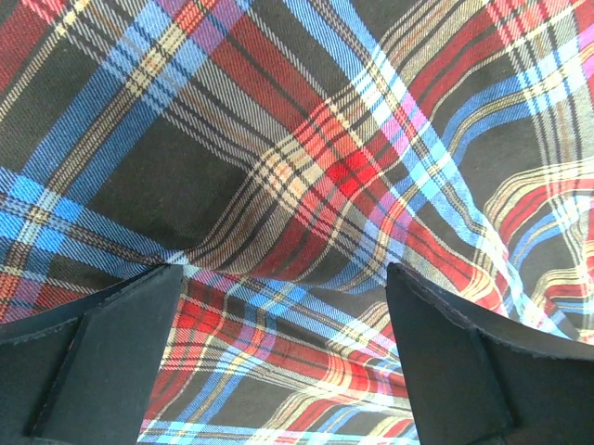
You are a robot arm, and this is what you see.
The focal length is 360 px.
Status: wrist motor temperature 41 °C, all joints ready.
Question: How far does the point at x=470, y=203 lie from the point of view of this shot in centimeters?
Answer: Approx. 19.7 cm

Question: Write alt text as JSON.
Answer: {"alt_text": "Two dark gripper fingers in front of rumpled plaid fabric in black, red, blue and cream."}

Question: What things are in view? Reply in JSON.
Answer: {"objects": ["plaid fabric", "left gripper finger", "right gripper finger"]}

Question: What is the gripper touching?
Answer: The gripper's fingers appear to be at or against the plaid fabric.

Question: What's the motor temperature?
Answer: 41 °C

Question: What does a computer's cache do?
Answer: It keeps frequently used data close at hand so it can be read faster.

